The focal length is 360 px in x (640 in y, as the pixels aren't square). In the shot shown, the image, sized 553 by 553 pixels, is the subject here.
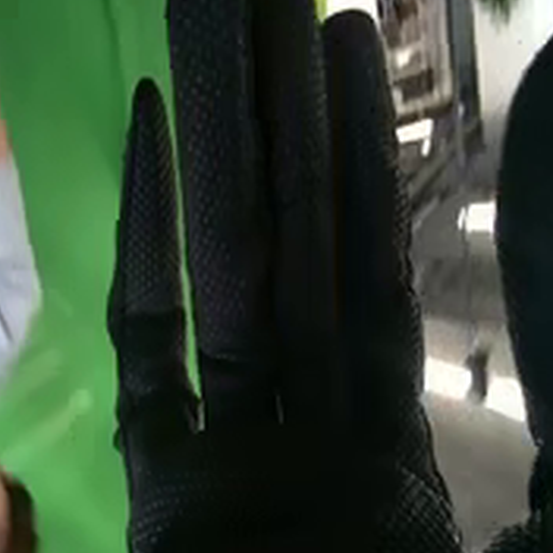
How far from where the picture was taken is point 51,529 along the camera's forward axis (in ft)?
4.26

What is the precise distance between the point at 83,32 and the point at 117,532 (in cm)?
109.4

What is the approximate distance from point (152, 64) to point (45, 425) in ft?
2.74

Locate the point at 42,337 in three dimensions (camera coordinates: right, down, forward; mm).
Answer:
(-827, 122, 1239)

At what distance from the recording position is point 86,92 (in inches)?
48.04

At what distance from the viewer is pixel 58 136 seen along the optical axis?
47.20 inches

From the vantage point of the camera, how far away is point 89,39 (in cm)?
119.7

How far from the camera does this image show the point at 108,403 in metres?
1.40

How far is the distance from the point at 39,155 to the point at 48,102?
0.348ft

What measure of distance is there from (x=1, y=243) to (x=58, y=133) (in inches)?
25.87

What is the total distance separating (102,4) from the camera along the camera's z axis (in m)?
1.19

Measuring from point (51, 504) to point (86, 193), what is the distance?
65.6cm

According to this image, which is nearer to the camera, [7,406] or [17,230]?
[17,230]

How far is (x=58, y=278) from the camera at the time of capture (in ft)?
4.12

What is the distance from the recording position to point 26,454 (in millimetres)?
1232

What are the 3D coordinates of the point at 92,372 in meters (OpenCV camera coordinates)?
(-0.708, 0.207, 1.356)

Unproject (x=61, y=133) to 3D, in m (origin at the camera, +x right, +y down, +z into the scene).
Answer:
(-0.741, -0.277, 1.202)

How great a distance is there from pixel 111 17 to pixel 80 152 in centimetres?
28.8

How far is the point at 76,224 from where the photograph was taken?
49.96 inches
